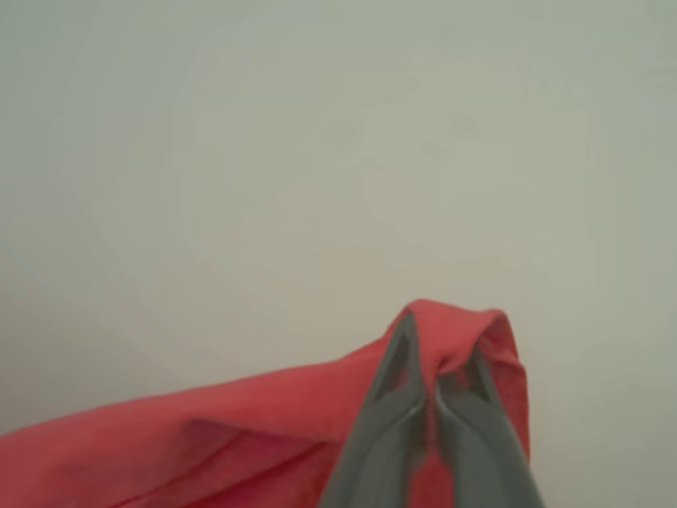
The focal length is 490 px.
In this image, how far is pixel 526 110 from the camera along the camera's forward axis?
0.810 feet

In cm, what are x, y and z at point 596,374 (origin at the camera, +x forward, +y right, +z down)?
(20.1, 11.5, 5.3)

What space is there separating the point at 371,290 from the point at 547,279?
113mm

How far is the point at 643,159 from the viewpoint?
217mm

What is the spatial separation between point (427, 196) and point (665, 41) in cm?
14.2

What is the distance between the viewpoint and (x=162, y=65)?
371mm

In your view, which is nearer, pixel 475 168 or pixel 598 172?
pixel 598 172

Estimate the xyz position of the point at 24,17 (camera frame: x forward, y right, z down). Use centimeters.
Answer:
(40.3, -21.0, -15.9)

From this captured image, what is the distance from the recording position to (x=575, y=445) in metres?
0.208

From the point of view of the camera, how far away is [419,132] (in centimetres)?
28.6

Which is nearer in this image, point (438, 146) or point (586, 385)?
point (586, 385)

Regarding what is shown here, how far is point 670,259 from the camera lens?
0.197m

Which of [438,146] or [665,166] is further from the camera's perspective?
[438,146]

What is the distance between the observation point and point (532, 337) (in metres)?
0.209

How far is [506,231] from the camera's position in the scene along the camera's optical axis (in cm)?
24.3

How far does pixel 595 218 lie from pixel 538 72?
0.082 m

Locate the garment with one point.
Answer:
[60, 497]

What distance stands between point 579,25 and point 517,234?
0.356 ft
